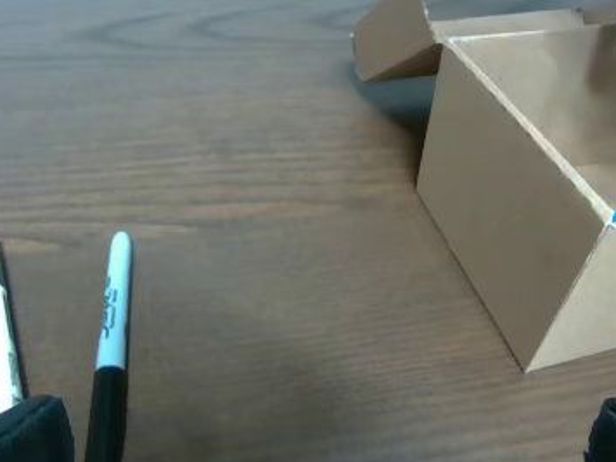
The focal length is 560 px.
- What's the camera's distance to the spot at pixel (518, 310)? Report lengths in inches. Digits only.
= 10.1
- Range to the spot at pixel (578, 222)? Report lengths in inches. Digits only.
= 8.1
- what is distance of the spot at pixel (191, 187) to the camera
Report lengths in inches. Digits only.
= 13.7
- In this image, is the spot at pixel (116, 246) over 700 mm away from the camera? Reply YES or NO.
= NO
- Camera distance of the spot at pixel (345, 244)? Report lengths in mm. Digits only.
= 316
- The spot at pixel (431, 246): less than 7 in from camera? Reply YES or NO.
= NO
